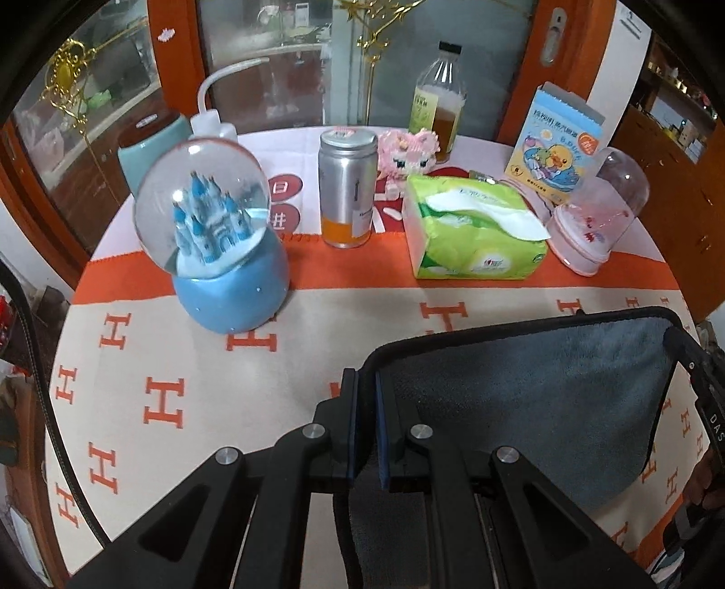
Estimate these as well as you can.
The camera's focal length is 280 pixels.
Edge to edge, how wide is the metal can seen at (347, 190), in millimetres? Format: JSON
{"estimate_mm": 51}
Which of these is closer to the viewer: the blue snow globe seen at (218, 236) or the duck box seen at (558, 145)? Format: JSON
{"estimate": "blue snow globe"}
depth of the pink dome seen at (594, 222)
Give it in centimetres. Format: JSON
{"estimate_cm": 24.7}
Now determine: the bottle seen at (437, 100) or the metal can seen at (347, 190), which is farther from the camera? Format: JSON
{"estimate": "bottle"}
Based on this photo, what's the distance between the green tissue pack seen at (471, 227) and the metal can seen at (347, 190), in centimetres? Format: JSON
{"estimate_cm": 11.3}
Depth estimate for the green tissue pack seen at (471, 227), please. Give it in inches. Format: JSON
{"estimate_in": 8.7}
